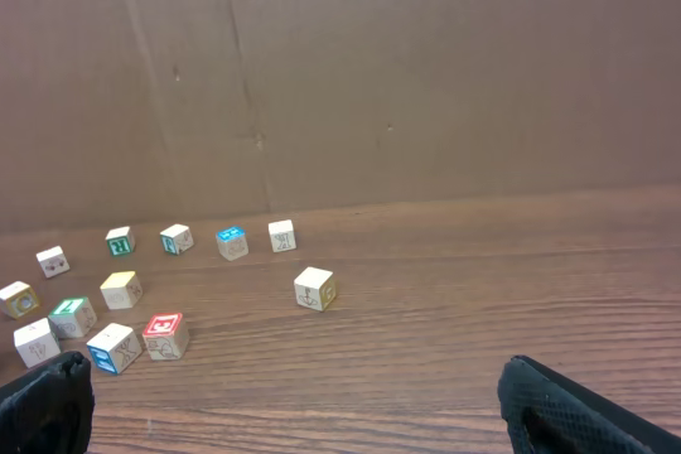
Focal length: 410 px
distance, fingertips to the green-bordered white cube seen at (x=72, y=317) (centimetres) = 41
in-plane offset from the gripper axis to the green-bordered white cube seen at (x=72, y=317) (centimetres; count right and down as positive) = -24, 19
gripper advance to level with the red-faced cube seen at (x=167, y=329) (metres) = 0.22
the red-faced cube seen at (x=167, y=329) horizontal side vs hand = left
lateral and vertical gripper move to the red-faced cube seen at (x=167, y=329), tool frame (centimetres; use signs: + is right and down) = -13, 17
